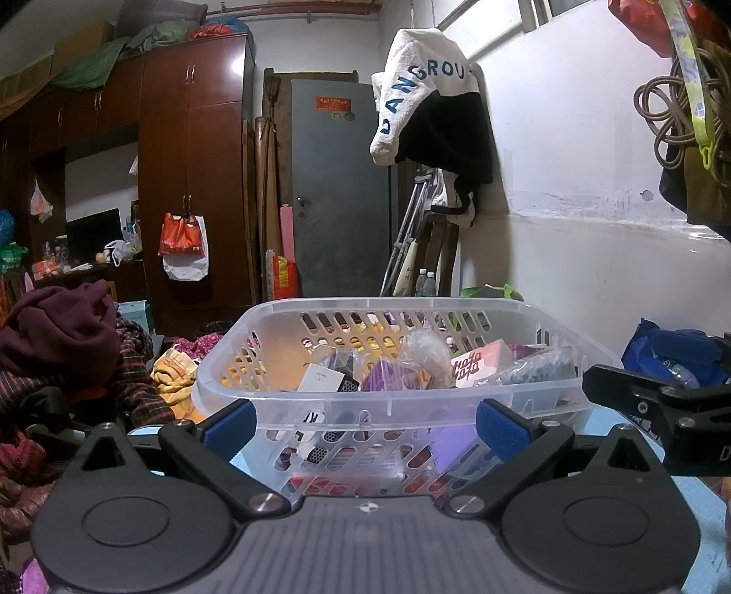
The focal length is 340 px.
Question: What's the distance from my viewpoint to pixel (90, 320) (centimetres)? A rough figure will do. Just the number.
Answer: 64

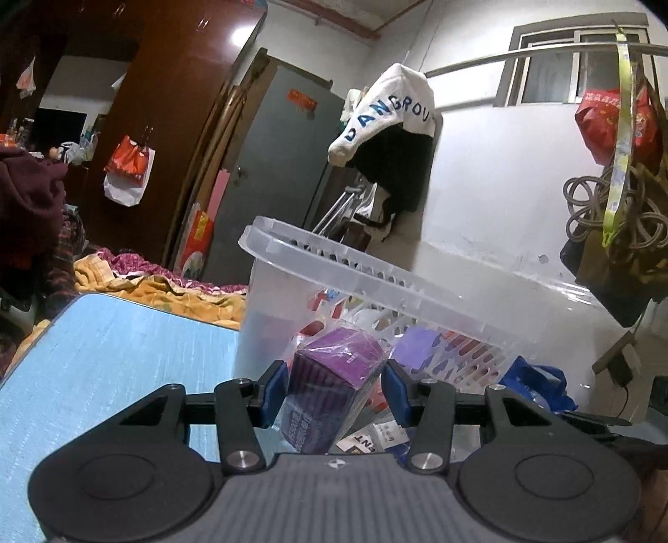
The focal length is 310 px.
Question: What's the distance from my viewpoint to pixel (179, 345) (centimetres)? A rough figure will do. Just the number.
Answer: 26

